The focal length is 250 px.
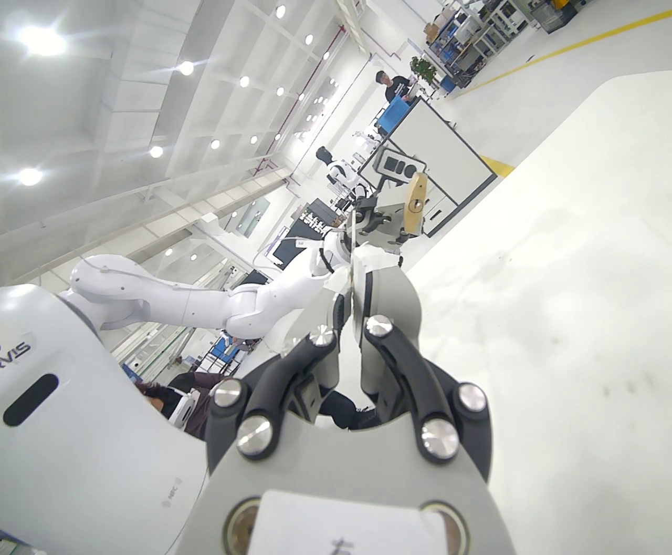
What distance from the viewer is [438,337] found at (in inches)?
15.17

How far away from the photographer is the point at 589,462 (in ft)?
0.53

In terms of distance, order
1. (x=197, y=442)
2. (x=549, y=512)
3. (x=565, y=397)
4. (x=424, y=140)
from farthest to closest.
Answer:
(x=424, y=140), (x=197, y=442), (x=565, y=397), (x=549, y=512)

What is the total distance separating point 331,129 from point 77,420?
582.5 centimetres

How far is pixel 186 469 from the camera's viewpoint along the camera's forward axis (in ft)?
1.16

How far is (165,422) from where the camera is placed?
1.287 ft

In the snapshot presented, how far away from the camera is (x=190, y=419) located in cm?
121.0

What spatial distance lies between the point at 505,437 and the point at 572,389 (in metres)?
0.07

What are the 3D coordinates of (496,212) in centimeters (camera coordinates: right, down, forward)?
(29.3, -9.1, 46.6)

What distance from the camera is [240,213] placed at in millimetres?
5217

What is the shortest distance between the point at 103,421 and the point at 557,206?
687mm

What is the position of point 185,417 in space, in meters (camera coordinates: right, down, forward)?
(-0.770, 0.781, 1.204)

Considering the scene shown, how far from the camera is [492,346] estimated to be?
29.4 centimetres

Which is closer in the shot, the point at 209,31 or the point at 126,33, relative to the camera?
the point at 126,33

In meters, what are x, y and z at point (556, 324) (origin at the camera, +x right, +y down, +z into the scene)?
(0.219, 0.064, 0.247)

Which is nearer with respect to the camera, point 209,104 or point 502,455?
point 502,455

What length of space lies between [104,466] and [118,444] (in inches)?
1.15

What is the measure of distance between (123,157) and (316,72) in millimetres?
4027

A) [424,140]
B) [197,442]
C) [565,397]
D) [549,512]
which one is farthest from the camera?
[424,140]

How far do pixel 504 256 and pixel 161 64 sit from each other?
3744 millimetres

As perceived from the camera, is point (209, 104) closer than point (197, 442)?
No

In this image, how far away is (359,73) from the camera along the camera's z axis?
16.238ft

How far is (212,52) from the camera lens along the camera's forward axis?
2985mm
